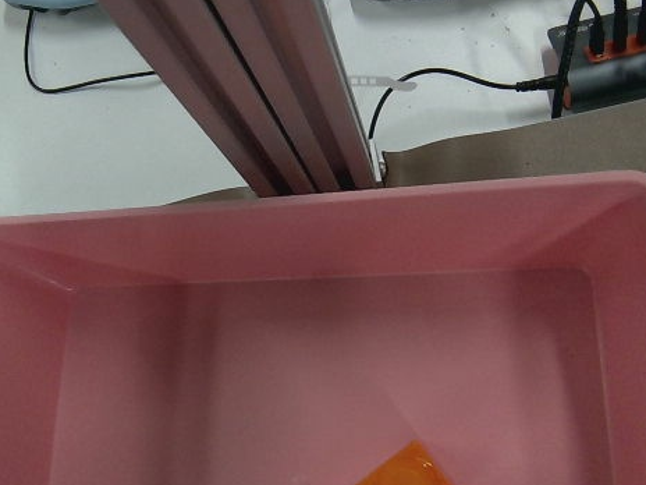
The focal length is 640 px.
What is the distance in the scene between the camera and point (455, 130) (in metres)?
0.491

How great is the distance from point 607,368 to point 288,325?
0.533ft

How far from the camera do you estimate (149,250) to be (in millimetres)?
329

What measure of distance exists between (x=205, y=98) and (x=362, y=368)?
17.1cm

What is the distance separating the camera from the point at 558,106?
1.274 feet

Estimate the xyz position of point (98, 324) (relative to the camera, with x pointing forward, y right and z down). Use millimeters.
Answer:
(385, -137, 50)

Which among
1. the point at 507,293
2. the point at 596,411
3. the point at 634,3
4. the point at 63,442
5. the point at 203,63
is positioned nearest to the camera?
the point at 203,63

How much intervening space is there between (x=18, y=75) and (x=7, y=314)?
1.144 ft

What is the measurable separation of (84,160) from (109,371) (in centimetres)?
25.0

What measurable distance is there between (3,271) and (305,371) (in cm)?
17.3

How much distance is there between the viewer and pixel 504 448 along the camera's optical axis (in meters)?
0.319

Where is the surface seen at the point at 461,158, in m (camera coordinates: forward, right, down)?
(0.367, 0.078, -0.047)

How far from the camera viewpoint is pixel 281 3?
0.201 metres

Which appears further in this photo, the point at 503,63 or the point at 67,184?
the point at 67,184

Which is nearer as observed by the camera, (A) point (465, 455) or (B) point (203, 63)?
(B) point (203, 63)

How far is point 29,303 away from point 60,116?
27.4 centimetres

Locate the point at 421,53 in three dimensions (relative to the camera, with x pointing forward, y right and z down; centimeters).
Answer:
(51.7, 7.8, -15.0)

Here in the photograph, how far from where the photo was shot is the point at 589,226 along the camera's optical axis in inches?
11.22

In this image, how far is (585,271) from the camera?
33.3cm

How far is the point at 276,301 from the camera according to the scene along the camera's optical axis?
1.199ft

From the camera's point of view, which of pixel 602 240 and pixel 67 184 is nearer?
pixel 602 240

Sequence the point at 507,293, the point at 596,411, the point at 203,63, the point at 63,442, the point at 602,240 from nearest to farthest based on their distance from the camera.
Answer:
1. the point at 203,63
2. the point at 602,240
3. the point at 596,411
4. the point at 507,293
5. the point at 63,442

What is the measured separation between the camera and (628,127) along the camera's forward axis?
35.4cm
